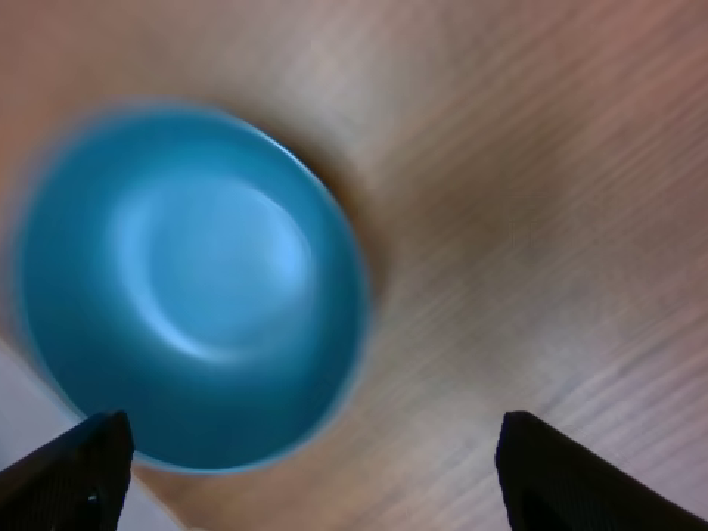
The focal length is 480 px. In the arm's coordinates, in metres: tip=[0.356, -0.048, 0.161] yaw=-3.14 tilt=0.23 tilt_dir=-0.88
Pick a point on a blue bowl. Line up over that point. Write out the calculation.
Blue bowl: pixel (191, 297)
Spot straight below the gripper: (351, 260)
Gap right in the image: about -0.095 m
Gap up in the image: about -0.033 m
Image right, in the arm's axes = (cos(yaw), sin(yaw)) = (cos(-3.14), sin(-3.14)) = (-1.000, -0.002)
Image up, in the arm's axes = (-sin(yaw), cos(yaw)) = (0.002, -1.000)
Move = gap right * image right + gap up * image up = -0.095 * (-1.000, -0.002) + (-0.033) * (0.002, -1.000) = (0.095, 0.033) m
New position = tip + move = (0.356, -0.048) + (0.095, 0.033) = (0.451, -0.015) m
Distance to move = sqrt(0.095^2 + 0.033^2) = 0.101 m
Lined up before moving (within 0.02 m)? 0.101 >= 0.02, so no
